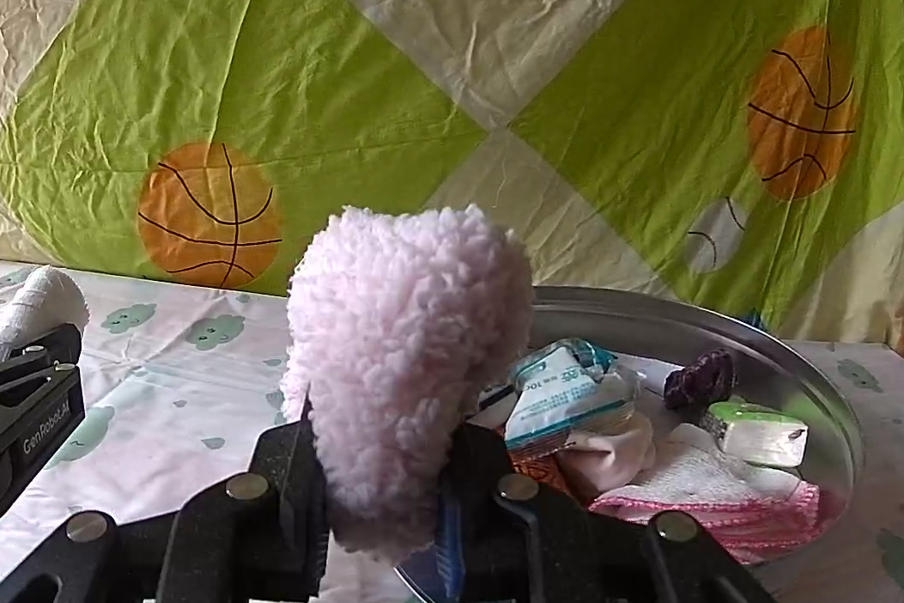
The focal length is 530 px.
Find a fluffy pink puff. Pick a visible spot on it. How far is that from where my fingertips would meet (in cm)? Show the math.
Where the fingertips would meet: at (379, 394), depth ≈ 12.9 cm
Fluffy pink puff: at (409, 314), depth ≈ 9.2 cm
Forward = object depth − fingertip depth = 9.2 − 12.9 = -3.7 cm
Right of the fingertips ≈ 0.5 cm
Down from the fingertips ≈ -2.5 cm
Total distance = √(forward² + right² + down²) = √((-3.7)² + 0.5² + (-2.5)²) = 4.5 cm
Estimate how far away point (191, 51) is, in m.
0.413
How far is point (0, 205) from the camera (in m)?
0.504
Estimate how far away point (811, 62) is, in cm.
32.9
